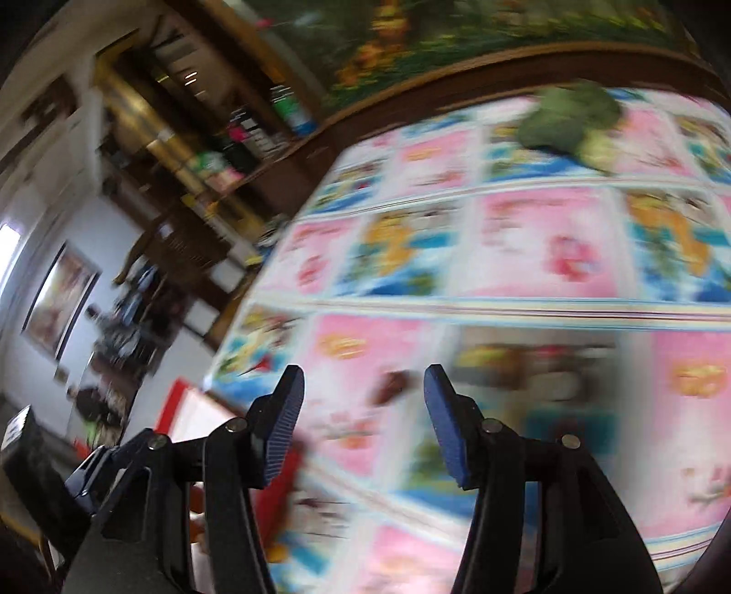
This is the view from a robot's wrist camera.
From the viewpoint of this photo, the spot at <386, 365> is 21.4 centimetres away.
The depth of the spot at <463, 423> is 7.8 centimetres.
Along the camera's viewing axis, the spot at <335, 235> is 37.1 centimetres out.
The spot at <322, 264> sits 34.7 centimetres from the camera.
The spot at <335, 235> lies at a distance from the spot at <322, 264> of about 5.2 centimetres.
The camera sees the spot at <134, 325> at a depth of 268.2 centimetres.
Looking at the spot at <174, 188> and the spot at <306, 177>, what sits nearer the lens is the spot at <306, 177>.
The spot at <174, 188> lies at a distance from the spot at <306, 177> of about 294.1 centimetres.
